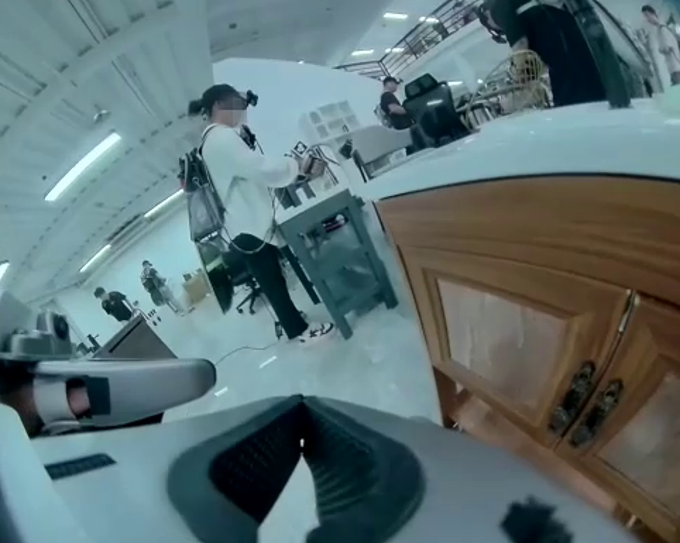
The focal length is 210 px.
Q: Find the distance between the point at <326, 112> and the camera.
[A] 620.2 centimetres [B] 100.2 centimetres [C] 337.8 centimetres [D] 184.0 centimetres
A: C
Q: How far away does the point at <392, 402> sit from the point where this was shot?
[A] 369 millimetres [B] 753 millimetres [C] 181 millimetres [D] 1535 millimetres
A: B
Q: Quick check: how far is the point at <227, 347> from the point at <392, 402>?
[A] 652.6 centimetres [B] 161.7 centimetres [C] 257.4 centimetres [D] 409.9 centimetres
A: B
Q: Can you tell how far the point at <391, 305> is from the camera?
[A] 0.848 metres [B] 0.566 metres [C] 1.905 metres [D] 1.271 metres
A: D
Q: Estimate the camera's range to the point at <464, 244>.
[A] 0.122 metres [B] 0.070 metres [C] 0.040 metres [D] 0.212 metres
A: D
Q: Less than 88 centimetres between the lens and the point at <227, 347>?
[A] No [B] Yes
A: A
